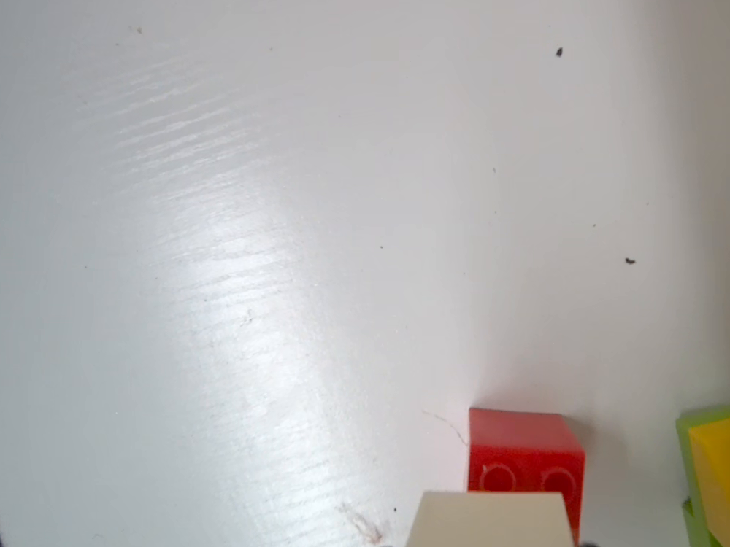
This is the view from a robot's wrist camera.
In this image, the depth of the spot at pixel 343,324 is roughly 16.8 centimeters.
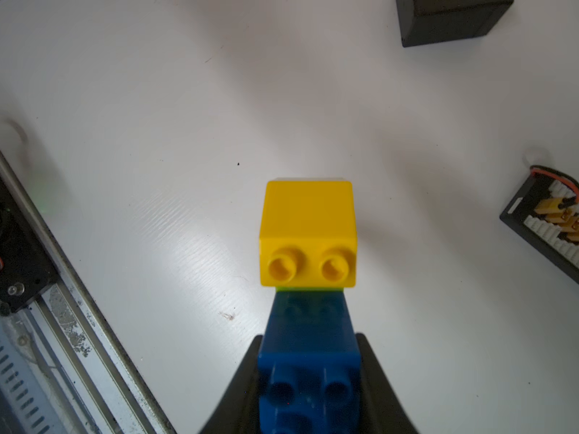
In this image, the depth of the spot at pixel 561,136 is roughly 26.3 centimeters.
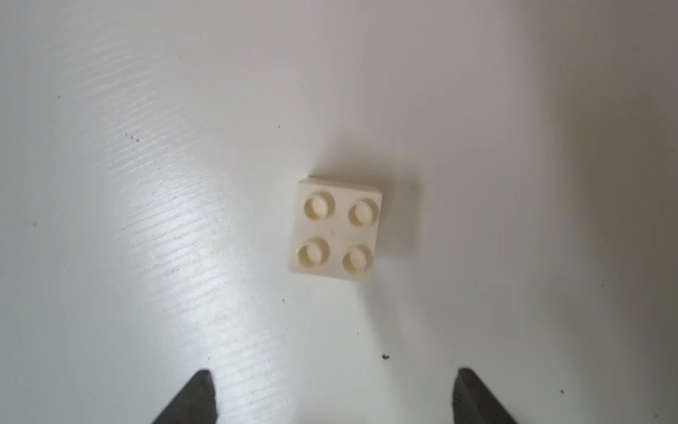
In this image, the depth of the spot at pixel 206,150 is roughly 16.2 centimeters.
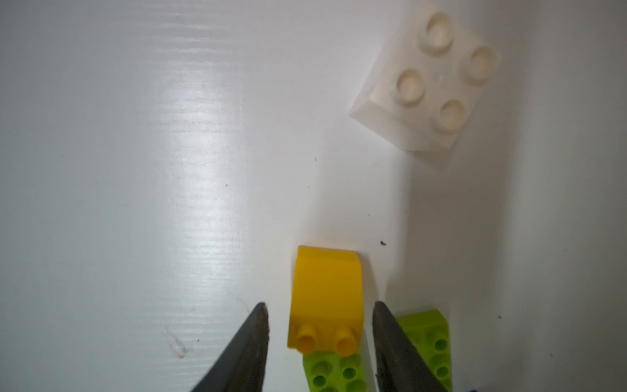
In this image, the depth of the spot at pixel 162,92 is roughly 9.5 centimeters.
